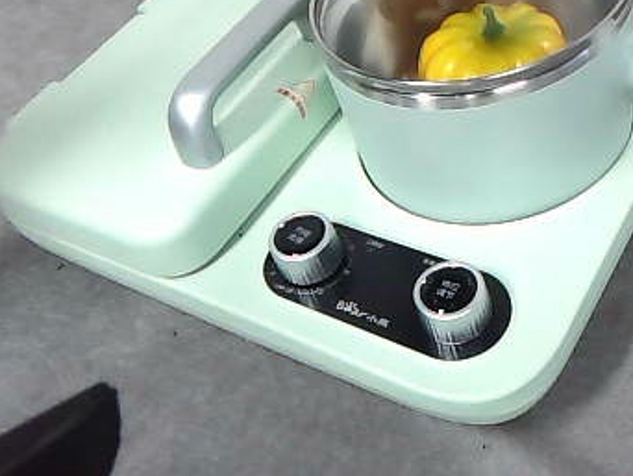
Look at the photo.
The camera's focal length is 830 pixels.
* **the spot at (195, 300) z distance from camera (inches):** 17.5
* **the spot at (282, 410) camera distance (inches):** 17.5
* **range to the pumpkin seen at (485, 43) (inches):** 16.6
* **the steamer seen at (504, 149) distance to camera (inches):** 14.7
